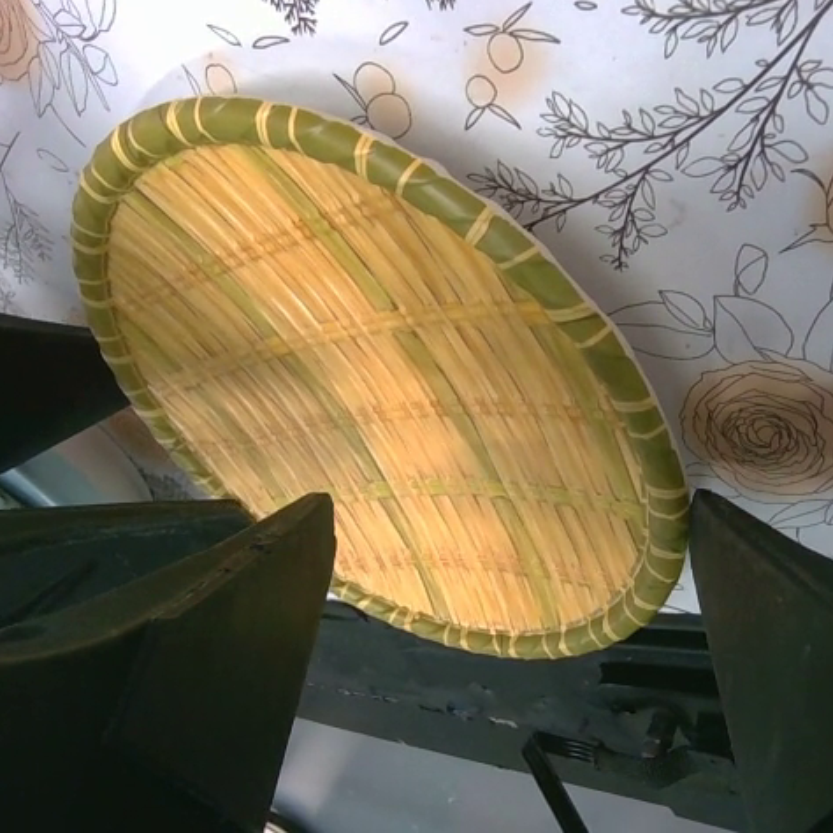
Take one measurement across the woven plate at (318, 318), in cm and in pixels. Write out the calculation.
Physical size ≈ 16.1 cm
Opposite edges: (98, 148), (665, 598)
Size in pixels = √((665 - 98)² + (598 - 148)²) = 724 px
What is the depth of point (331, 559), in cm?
14.6
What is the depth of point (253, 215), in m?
0.152
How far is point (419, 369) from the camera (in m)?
0.171
